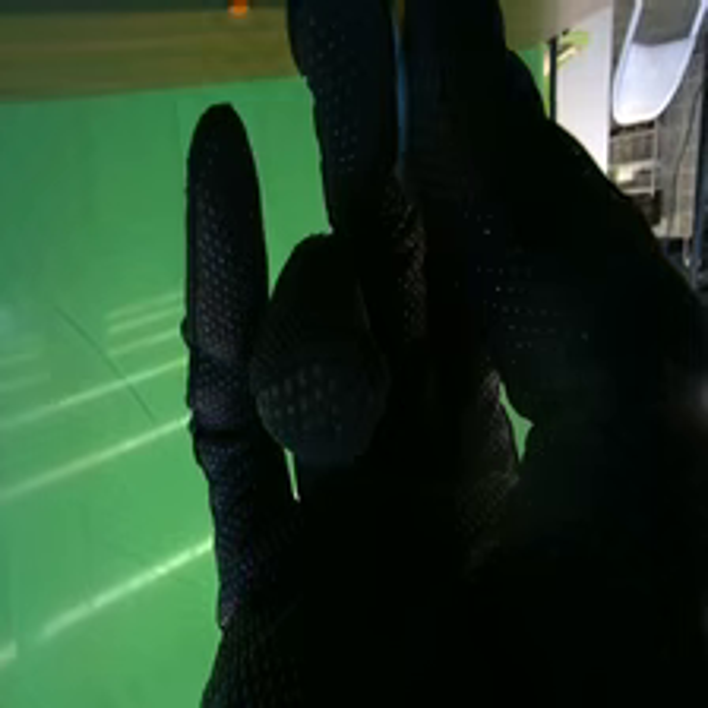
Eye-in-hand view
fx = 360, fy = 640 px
The distance between the lens and the surface at [143, 674] is 74 cm.
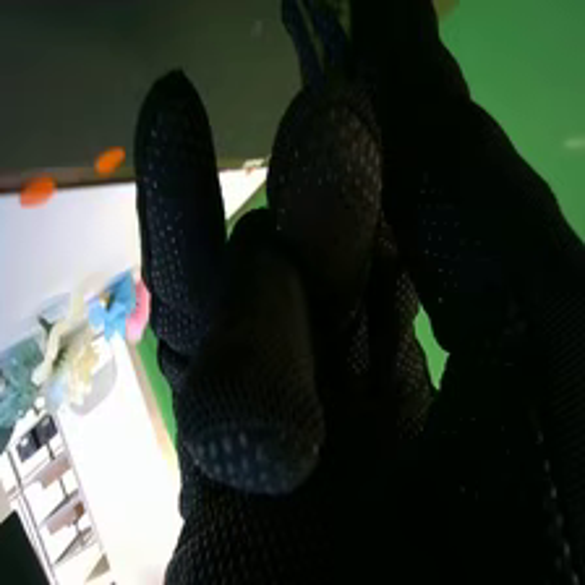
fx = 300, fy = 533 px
The distance between the lens and the surface at [168, 413] is 104 cm.
